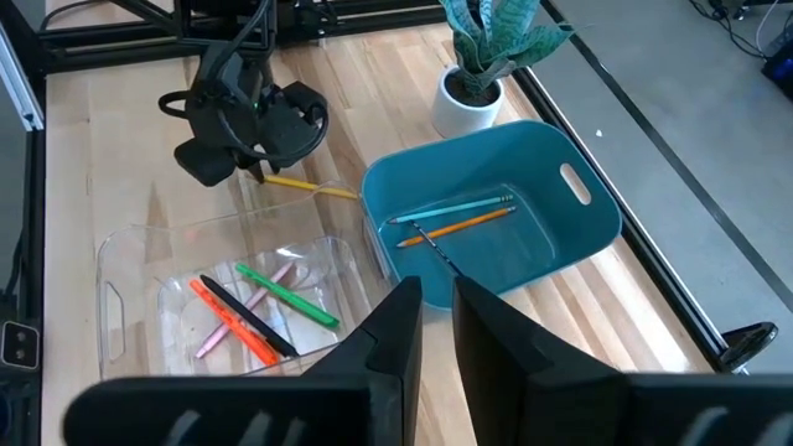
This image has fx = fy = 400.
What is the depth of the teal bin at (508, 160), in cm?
51.8
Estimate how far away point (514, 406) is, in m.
0.064
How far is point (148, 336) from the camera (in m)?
0.439
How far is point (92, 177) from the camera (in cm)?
52.2
